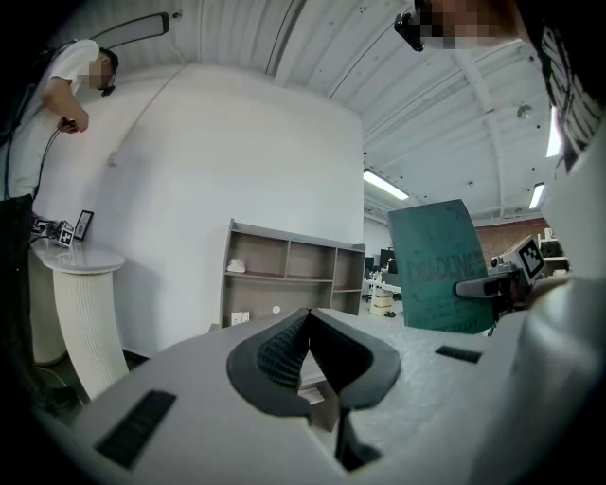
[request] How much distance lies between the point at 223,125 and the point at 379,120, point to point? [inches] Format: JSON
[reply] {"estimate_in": 68.0}
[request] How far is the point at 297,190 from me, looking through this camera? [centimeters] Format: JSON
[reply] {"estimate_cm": 93.7}
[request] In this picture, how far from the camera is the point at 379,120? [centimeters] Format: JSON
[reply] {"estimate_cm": 133.5}
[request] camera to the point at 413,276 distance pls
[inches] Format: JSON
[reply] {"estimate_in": 8.2}
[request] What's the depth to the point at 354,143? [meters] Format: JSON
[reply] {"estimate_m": 1.219}
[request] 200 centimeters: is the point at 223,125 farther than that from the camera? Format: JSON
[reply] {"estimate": false}
